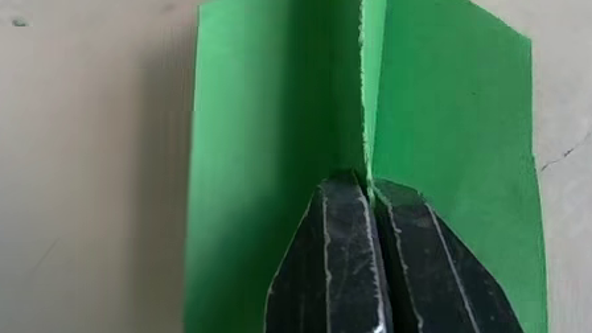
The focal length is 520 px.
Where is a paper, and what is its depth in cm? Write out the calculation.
Position in the image: (430, 98)
Opposite edges: (195, 99), (531, 88)
Span in pixels = sqrt((531 - 195)**2 + (99 - 88)**2) = 336 px
Physical span ~ 8.1 cm
Distance = focal length * physical span / span in pixels = 520 * 8.1 / 336 = 12.5 cm
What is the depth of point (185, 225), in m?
0.112
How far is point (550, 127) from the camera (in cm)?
12.3
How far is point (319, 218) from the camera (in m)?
0.074
